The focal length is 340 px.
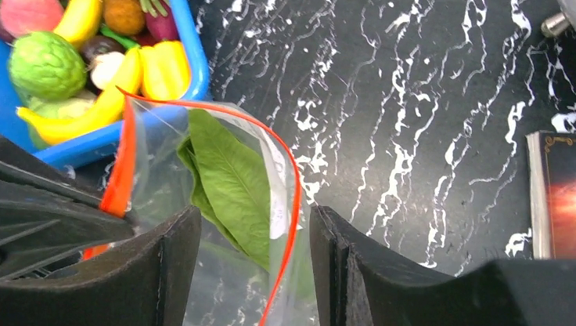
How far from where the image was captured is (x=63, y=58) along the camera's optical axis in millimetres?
359

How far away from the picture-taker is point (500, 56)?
0.43 m

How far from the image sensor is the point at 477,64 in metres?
0.43

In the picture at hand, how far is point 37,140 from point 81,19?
158 millimetres

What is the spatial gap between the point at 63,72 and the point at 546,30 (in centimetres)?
55.8

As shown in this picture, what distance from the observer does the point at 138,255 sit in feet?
0.29

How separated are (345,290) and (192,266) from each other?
0.223ft

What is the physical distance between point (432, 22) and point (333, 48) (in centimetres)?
13.0

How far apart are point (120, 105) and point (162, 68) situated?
0.201 feet

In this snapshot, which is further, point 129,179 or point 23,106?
point 23,106

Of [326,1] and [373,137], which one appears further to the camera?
[326,1]

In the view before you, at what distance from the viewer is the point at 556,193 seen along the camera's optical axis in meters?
0.39

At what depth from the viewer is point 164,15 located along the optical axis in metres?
0.41

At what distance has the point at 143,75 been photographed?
370 millimetres

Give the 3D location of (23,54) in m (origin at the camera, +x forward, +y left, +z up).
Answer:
(0.341, 0.276, 0.113)

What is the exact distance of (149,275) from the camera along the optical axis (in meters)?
0.09

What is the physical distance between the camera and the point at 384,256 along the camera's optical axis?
89 mm

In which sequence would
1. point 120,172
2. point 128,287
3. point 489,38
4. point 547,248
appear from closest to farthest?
1. point 128,287
2. point 120,172
3. point 547,248
4. point 489,38

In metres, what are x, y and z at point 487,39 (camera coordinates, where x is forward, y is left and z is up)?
(0.436, -0.249, 0.154)

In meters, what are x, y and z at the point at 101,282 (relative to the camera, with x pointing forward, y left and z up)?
(0.066, 0.038, -0.024)

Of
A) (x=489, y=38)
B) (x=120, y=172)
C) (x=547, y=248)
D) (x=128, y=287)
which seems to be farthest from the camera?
(x=489, y=38)

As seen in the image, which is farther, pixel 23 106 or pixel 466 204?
pixel 23 106
